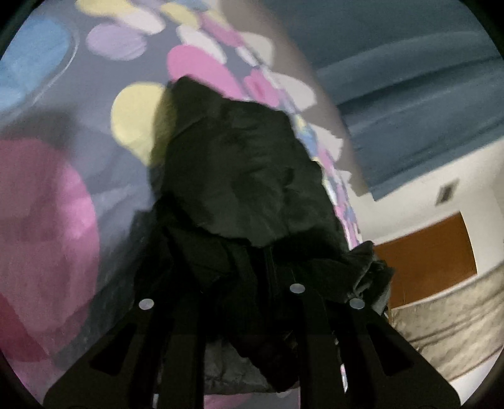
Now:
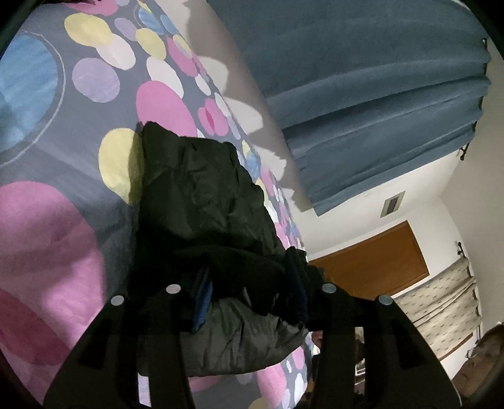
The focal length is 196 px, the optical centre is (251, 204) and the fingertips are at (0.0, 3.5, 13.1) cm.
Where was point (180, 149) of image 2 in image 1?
[222, 106]
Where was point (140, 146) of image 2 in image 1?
[171, 102]
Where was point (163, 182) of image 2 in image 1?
[201, 131]
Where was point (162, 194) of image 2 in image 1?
[199, 145]
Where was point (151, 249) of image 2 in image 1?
[176, 225]
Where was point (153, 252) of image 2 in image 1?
[179, 228]
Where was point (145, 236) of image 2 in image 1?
[169, 206]
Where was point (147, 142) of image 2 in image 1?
[180, 94]
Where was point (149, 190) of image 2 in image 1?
[177, 142]
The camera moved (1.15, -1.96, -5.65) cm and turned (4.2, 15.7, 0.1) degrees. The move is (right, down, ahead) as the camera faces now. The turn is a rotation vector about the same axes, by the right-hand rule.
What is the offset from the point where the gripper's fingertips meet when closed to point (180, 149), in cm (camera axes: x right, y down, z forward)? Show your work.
Same point in image 1: (222, 106)
Lens distortion: too large to triangulate
Depth ~ 21.3 cm
Right of the camera ~ -8.4 cm
Down from the camera ~ -6.5 cm
From the fingertips = (right, down, depth) - fingertips = (-8.4, -6.5, 21.3) - (0.0, 3.5, 13.1) = (-8.4, -10.0, 8.2) cm
Between the fingers? no
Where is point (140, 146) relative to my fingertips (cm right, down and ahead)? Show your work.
Same point in image 1: (171, 102)
Lens distortion: too large to triangulate
Depth ~ 19.7 cm
Right of the camera ~ -13.2 cm
Down from the camera ~ -7.0 cm
From the fingertips = (right, down, depth) - fingertips = (-13.2, -7.0, 19.7) - (0.0, 3.5, 13.1) = (-13.2, -10.5, 6.6) cm
Between the fingers? no
